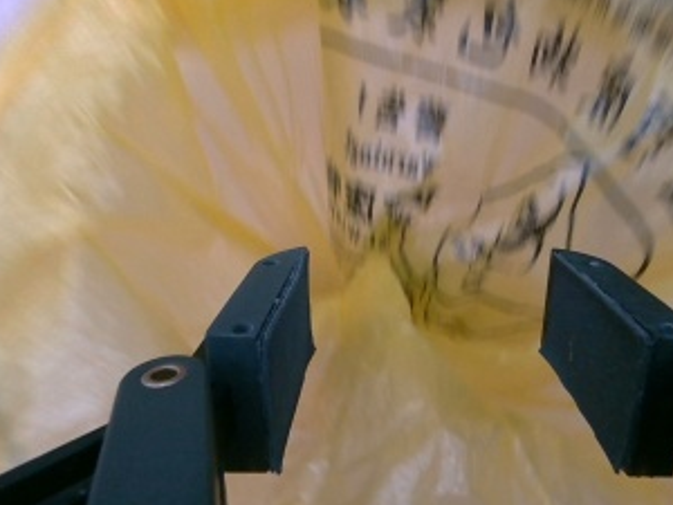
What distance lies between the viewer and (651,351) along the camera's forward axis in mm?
70

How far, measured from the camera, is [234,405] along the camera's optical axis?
7.2 cm

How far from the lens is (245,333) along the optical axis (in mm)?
71

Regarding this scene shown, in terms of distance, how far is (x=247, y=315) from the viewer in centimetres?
7.6

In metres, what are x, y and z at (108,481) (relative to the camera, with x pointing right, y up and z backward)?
(-0.022, -0.023, -0.050)

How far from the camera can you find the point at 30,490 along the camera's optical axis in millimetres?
61

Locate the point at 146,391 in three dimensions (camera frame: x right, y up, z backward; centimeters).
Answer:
(-2.4, -1.8, -6.4)

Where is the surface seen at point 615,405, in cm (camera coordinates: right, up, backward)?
(4.7, -2.6, -7.8)

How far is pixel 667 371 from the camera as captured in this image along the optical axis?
0.230ft

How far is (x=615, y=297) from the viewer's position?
81 millimetres

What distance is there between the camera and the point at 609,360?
8.0cm

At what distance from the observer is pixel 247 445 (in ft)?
0.243
